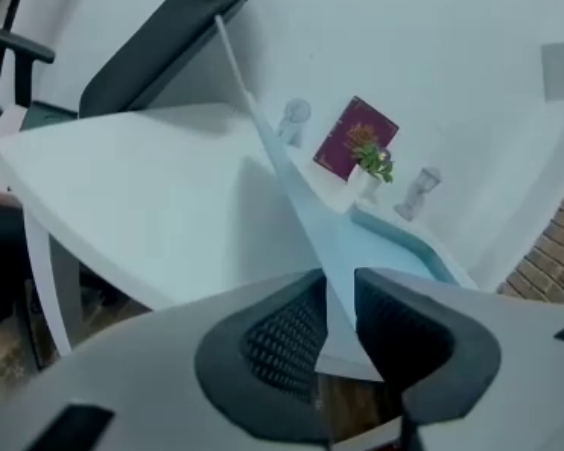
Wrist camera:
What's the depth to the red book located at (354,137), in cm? 56.9 cm
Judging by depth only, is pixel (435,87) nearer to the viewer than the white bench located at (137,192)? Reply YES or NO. NO
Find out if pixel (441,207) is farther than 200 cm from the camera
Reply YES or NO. NO
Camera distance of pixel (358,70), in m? 0.520 m
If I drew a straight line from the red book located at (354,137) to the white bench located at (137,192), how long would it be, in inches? 21.1 in
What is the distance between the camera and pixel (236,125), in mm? 521 mm
